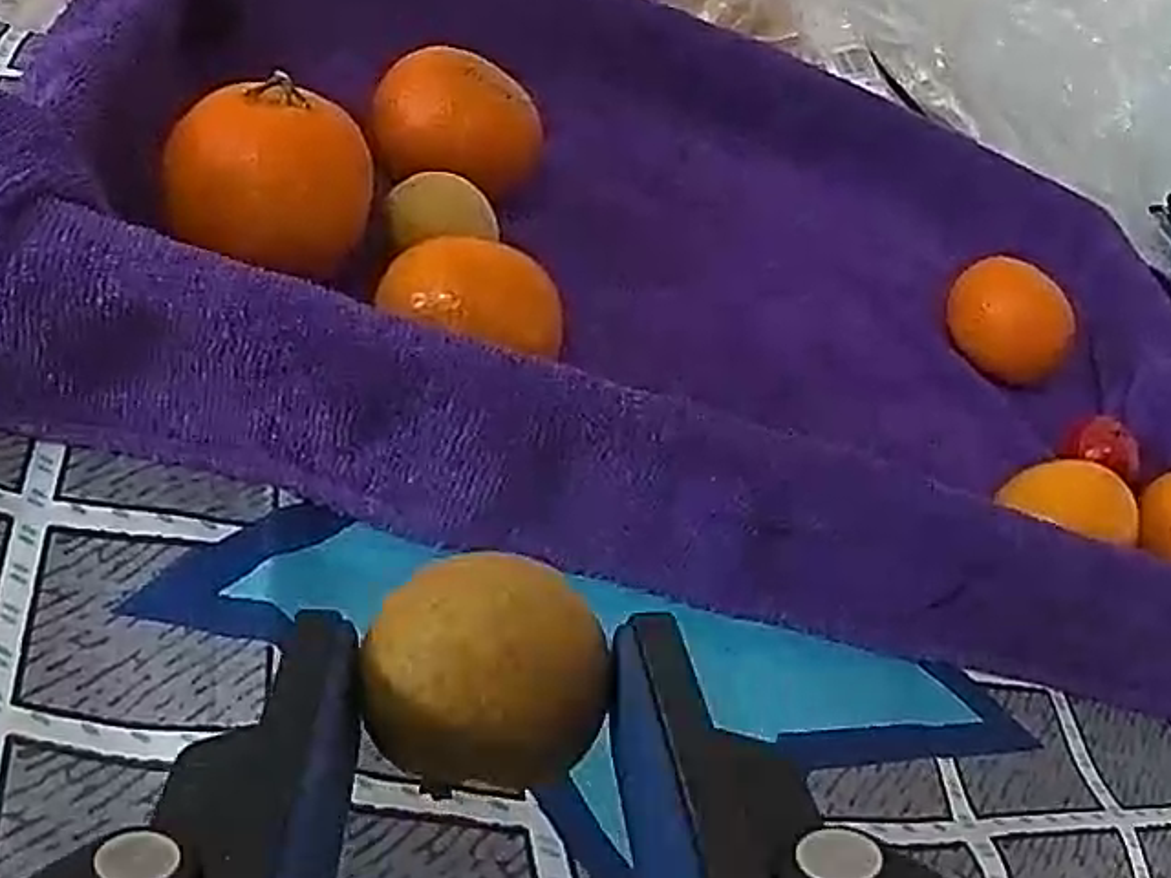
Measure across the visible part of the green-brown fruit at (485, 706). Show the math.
Actual size ≈ 2.5 cm
Endpoints: (485, 553), (485, 789)
Size in the image = 789 - 553 = 236 px
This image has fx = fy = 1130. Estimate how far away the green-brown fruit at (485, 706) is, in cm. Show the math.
Depth = focal length × actual size / size in the image = 1130 × 2.5 / 236 = 12.0 cm
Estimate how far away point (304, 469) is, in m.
0.185
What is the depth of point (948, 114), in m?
0.399
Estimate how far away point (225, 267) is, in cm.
16.8
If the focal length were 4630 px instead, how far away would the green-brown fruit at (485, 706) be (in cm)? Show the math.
Depth = focal length × actual size / size in the image = 4630 × 2.5 / 236 = 49.0 cm
